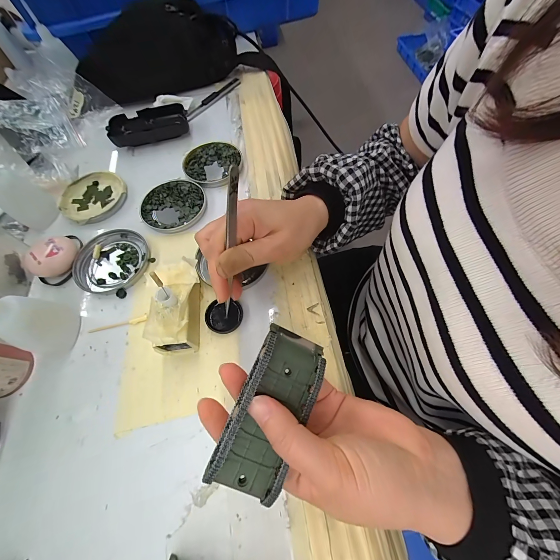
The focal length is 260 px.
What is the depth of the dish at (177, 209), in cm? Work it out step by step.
Opposite edges: (140, 206), (206, 206)
True span ≈ 8.1 cm
Apparent span = 206 - 140 = 66 px
Distance = focal length * true span / apparent span = 260 * 8.1 / 66 = 31.9 cm
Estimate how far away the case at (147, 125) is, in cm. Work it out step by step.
Opposite edges: (106, 135), (187, 117)
True span ≈ 12.1 cm
Apparent span = sqrt((187 - 106)^2 + (135 - 117)^2) = 83 px
Distance = focal length * true span / apparent span = 260 * 12.1 / 83 = 37.9 cm
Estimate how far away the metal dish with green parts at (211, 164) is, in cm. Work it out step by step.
Opposite edges: (182, 163), (241, 163)
True span ≈ 8.0 cm
Apparent span = 241 - 182 = 59 px
Distance = focal length * true span / apparent span = 260 * 8.0 / 59 = 35.3 cm
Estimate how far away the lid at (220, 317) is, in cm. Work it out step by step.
Opposite edges: (204, 316), (243, 316)
True span ≈ 3.8 cm
Apparent span = 243 - 204 = 39 px
Distance = focal length * true span / apparent span = 260 * 3.8 / 39 = 25.3 cm
